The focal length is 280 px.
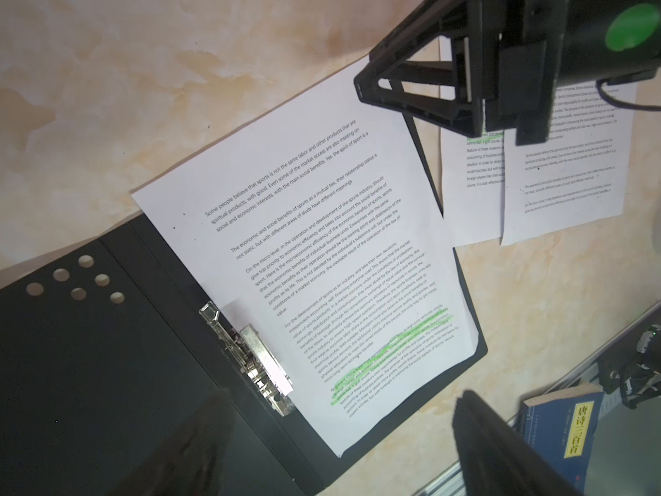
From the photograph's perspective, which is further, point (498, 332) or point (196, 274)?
point (498, 332)

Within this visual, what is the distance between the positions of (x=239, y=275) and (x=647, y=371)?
0.63 m

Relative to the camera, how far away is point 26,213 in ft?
0.61

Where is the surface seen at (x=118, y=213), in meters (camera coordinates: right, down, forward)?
(-0.146, -0.023, 0.199)

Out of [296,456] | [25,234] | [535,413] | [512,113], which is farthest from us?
[535,413]

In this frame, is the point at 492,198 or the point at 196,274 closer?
the point at 196,274

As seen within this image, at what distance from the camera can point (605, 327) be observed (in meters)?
0.40

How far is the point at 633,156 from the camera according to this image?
0.34m

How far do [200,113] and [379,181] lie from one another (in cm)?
14.6

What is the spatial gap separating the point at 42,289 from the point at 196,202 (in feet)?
0.35

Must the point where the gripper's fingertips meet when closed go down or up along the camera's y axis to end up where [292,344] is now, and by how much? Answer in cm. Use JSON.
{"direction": "down", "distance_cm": 3.1}

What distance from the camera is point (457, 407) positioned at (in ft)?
0.30

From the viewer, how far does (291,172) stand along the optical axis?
0.734 ft

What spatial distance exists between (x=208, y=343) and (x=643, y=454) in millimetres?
814

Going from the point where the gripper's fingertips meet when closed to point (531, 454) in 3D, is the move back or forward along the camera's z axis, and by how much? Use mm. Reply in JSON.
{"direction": "back", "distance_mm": 31}

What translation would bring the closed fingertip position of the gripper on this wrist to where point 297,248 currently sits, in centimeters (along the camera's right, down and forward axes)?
(-3.2, -5.1, 14.3)

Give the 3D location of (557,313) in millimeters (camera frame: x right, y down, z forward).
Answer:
(305, 82, 358)

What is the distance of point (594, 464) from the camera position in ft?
1.50

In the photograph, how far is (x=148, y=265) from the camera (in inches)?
8.21

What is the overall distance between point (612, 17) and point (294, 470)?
1.225ft

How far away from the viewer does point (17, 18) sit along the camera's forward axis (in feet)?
0.55

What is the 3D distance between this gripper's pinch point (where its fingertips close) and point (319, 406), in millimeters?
205

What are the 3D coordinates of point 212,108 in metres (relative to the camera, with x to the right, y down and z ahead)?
(-0.083, -0.093, 0.201)

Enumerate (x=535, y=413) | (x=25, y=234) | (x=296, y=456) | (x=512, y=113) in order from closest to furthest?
(x=512, y=113), (x=25, y=234), (x=296, y=456), (x=535, y=413)

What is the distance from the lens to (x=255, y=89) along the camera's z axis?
206mm

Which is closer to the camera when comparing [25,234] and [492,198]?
[25,234]

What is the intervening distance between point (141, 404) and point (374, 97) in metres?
0.27
